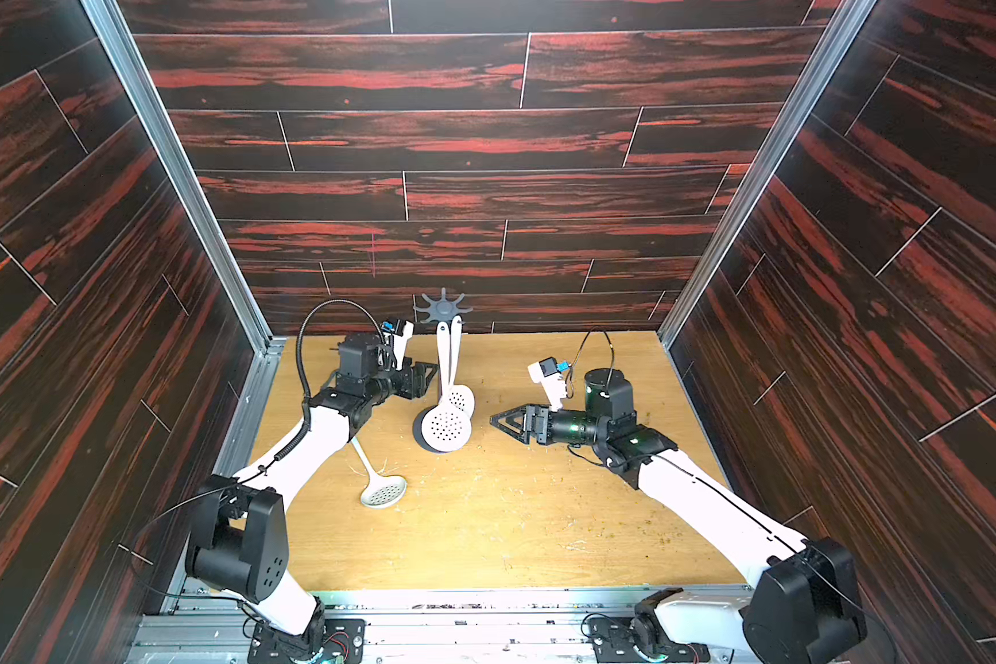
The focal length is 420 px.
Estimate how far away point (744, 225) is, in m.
0.942
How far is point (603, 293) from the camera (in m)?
1.132
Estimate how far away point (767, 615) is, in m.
0.427
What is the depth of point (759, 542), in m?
0.445
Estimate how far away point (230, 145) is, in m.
0.837
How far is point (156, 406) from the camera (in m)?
0.814
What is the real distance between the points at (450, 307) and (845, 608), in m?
0.605
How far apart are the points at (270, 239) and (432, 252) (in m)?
0.387
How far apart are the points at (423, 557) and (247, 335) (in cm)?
79.2
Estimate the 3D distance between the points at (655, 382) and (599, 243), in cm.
42.6
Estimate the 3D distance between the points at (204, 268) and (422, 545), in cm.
80.2
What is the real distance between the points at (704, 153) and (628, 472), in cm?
70.5
